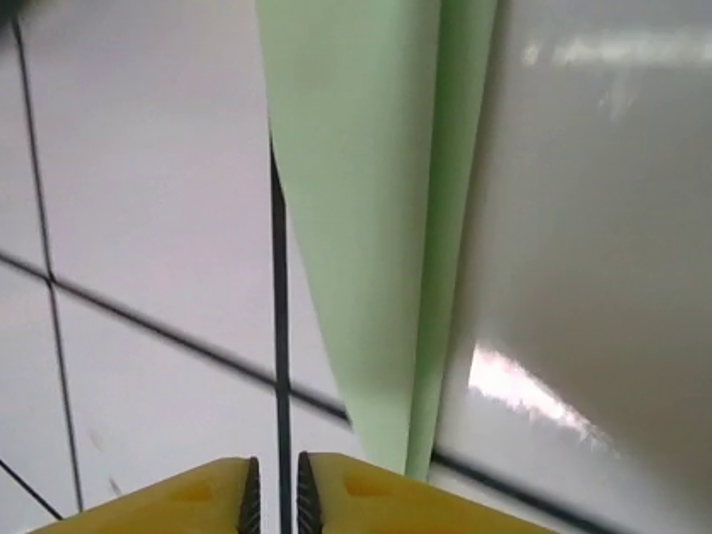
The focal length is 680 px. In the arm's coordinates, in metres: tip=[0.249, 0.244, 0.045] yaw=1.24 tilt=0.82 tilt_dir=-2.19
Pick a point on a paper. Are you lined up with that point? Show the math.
Paper: at (360, 133)
Going straight down, the gripper lands at: (419, 403)
Gap right in the picture: about -0.011 m
Gap up in the picture: about 0.046 m
Picture right, in the arm's axes = (cos(yaw), sin(yaw)) = (cos(1.24), sin(1.24)) = (0.325, 0.946)
Picture up, in the arm's axes = (-sin(yaw), cos(yaw)) = (-0.946, 0.325)
Move = gap right * picture right + gap up * picture up = -0.011 * (0.325, 0.946) + 0.046 * (-0.946, 0.325) = (-0.047, 0.005) m
New position = tip + move = (0.249, 0.244) + (-0.047, 0.005) = (0.202, 0.249) m
Distance to move = sqrt((-0.047)^2 + 0.005^2) = 0.047 m
Lined up (within 0.02 m)? 0.047 >= 0.02, so no
